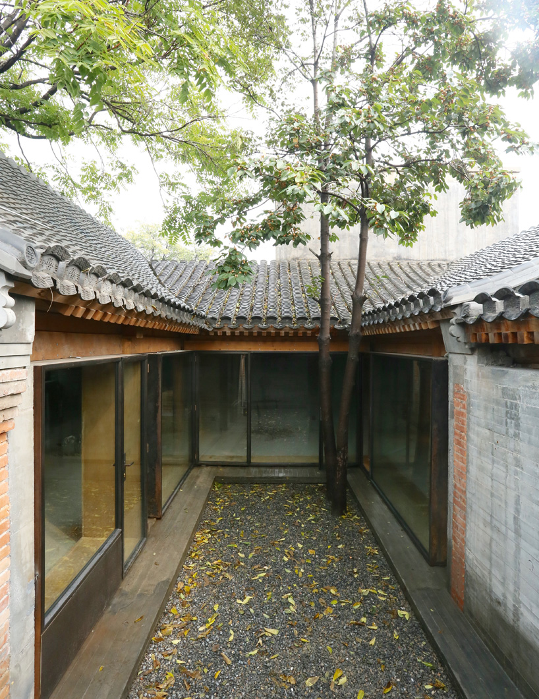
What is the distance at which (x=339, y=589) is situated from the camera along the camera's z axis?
3.90m

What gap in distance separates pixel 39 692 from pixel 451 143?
689 centimetres

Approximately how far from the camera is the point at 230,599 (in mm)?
3742

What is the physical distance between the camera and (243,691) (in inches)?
108

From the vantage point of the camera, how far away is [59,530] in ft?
10.1

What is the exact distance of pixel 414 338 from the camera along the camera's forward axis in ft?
16.3

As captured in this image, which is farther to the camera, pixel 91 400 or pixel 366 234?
pixel 366 234

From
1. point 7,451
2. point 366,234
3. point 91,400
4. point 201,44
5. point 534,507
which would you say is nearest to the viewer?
point 7,451

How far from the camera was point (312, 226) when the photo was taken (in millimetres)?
14430

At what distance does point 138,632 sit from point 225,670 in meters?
0.78

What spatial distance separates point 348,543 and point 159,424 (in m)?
2.84

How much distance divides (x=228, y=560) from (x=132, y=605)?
1.23 metres

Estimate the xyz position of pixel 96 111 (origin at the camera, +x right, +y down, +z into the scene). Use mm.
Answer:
(-1496, -2057, 3330)

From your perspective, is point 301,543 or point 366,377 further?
point 366,377

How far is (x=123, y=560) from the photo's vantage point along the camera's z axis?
3916mm

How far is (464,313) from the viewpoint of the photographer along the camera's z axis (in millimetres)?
2891

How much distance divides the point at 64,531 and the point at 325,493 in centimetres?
410

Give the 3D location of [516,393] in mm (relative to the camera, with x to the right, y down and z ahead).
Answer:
(1767, 316, 2758)

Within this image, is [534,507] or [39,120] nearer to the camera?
[534,507]

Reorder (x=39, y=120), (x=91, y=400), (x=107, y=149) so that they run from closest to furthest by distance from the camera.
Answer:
(x=91, y=400) → (x=39, y=120) → (x=107, y=149)

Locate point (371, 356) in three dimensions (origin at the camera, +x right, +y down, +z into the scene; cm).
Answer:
(176, 13, 667)

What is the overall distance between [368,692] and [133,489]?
283cm

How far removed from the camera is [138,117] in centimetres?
763
